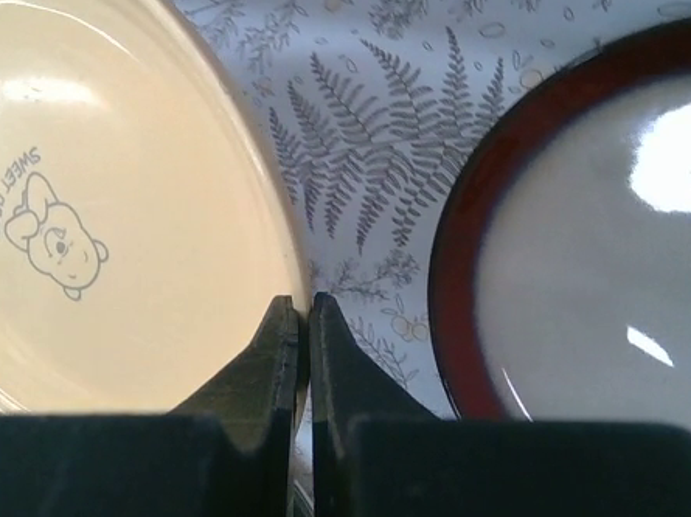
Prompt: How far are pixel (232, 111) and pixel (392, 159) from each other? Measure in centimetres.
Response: 18 cm

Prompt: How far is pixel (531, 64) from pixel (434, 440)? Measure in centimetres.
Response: 24 cm

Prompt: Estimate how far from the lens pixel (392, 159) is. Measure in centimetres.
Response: 29 cm

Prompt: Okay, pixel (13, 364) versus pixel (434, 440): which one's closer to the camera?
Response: pixel (434, 440)

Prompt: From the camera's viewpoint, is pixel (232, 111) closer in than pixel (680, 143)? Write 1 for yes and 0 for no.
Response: 1

